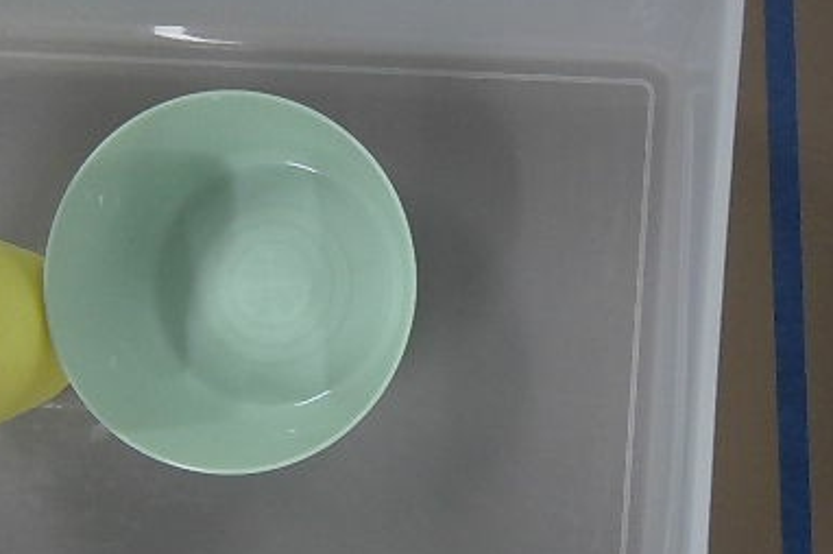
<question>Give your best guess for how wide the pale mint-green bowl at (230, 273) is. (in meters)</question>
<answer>0.117</answer>
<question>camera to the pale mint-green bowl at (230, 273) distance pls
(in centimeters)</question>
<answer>36.0</answer>
